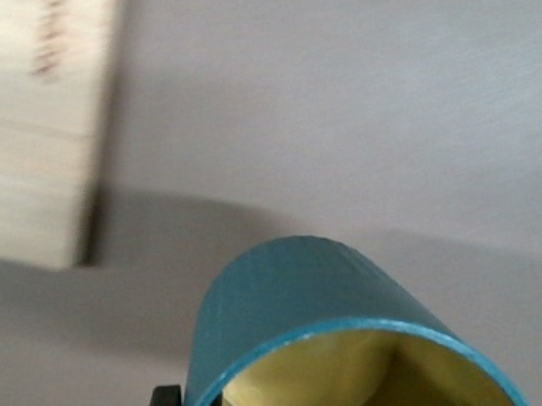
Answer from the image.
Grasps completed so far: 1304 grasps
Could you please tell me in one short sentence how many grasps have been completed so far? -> So far, 1304 grasps have been completed.
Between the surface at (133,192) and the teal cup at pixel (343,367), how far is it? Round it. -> 5 inches
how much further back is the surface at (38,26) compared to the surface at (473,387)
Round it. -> 3 inches
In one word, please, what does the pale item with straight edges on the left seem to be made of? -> Wood
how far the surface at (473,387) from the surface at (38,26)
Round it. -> 8 inches
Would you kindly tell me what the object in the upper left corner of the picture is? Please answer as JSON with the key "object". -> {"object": "pale wooden-looking block with reddish marks"}
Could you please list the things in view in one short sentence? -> I can see a blue cylindrical cup-like object with a yellowish inside, part of a pale wooden-looking block with reddish marks, a small black item at the bottom edge, and a plain greyish surface.
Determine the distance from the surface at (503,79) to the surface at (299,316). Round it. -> 7 inches
